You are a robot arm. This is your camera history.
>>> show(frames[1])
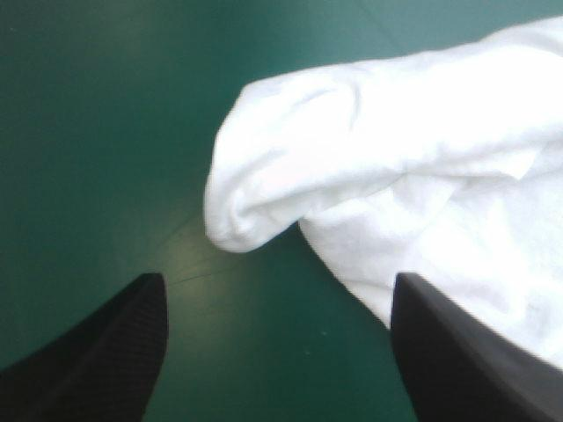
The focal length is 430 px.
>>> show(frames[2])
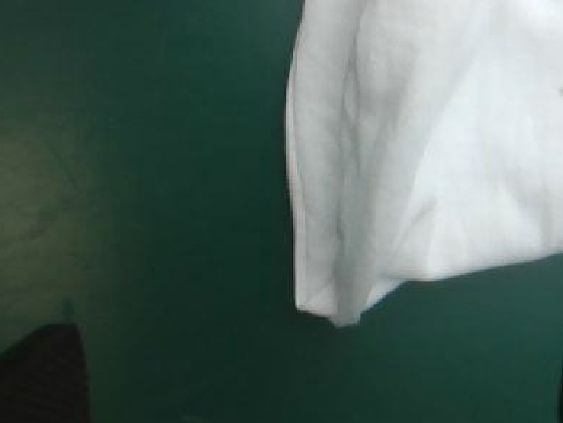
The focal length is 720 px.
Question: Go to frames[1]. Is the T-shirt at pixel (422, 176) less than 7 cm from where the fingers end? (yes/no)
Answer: no

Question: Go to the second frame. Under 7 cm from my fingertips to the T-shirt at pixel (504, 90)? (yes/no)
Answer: no

